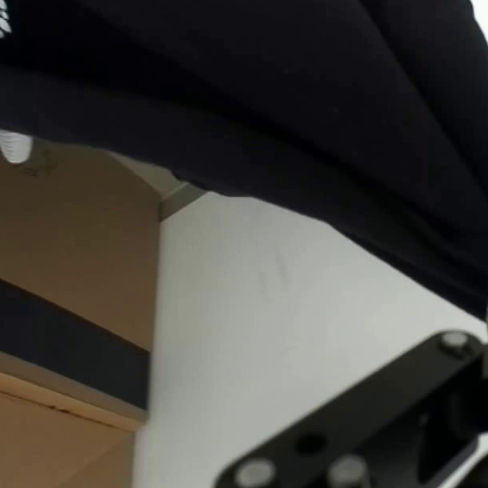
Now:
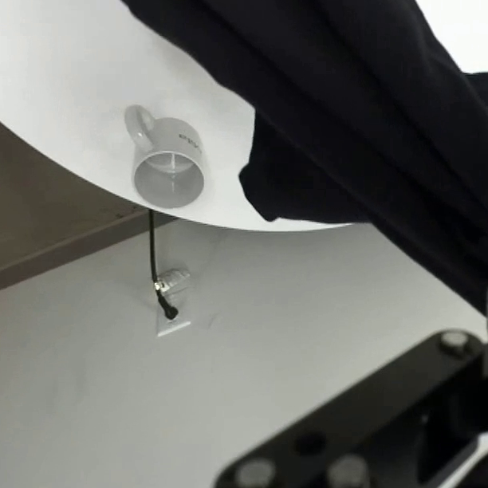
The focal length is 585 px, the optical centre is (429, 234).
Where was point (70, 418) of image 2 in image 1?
[288, 303]
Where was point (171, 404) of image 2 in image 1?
[371, 284]
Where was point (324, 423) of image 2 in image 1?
on the gripper
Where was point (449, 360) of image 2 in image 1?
on the gripper
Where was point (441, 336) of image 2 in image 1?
on the gripper
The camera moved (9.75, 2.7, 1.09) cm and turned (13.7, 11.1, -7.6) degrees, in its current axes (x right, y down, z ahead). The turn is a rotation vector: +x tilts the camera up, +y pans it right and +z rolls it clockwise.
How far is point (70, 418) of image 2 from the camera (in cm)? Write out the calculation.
Match in image 1: (288, 303)
Lens distortion: small
Without the rotation = (288, 303) rotated by (-13.7, -11.1, 7.6) degrees = (129, 432)
Disparity in x = 129 - 70 = 59 px
Pixels from centre = 129 - 429 = -300 px
Depth = (focal length * move right - pixels from centre * move ahead) / disparity = (585 * 9.75 - (-300) * 1.09) / 59 = (5703.75 - (-327)) / 59 = 6030.75 / 59 = 102.2 cm
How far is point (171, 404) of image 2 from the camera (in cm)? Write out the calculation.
Match in image 1: (371, 284)
Lens distortion: small
Without the rotation = (371, 284) rotated by (-13.7, -11.1, 7.6) degrees = (230, 419)
Disparity in x = 230 - 171 = 59 px
Pixels from centre = 230 - 429 = -199 px
Depth = (focal length * move right - pixels from centre * move ahead) / disparity = (585 * 9.75 - (-199) * 1.09) / 59 = (5703.75 - (-216.91)) / 59 = 5920.66 / 59 = 100.4 cm
